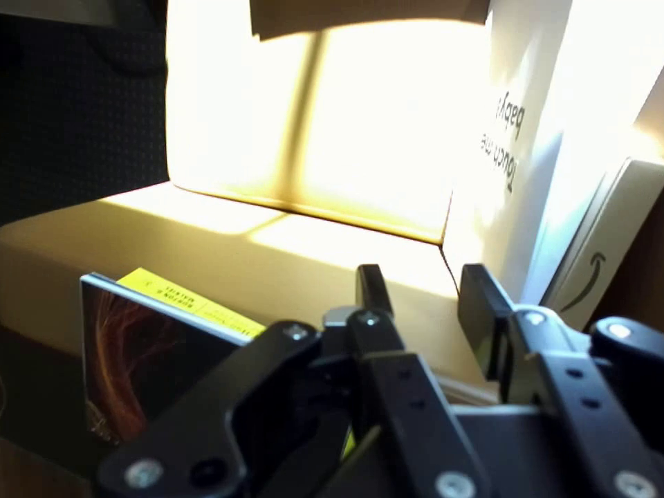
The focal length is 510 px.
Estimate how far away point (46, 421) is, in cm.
167.9
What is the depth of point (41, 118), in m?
1.235
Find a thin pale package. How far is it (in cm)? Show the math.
Location: (620, 228)
Endpoints: (582, 223), (629, 250)
Apparent size = √((629 - 582)² + (250 - 223)²) = 54 px
True size ≈ 3.2 cm
Distance = focal length · true size / apparent size = 510 · 3.2 / 54 = 30.2 cm
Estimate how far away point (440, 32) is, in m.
0.488
